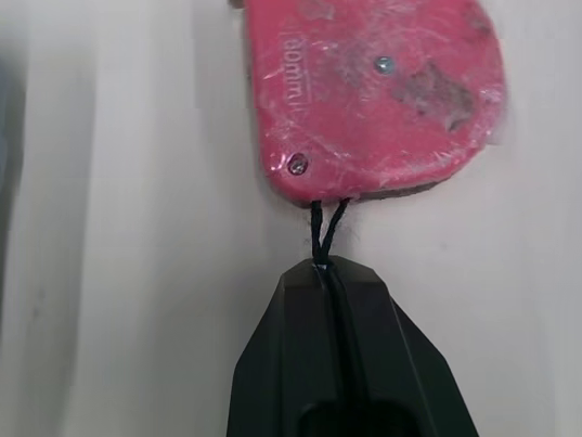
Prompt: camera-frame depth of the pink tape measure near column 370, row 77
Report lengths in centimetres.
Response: 9.8 centimetres

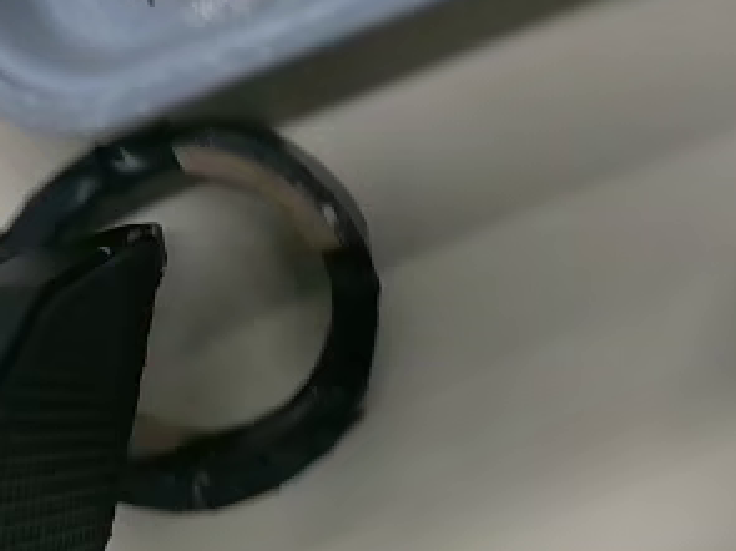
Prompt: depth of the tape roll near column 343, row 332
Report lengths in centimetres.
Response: 10.8 centimetres

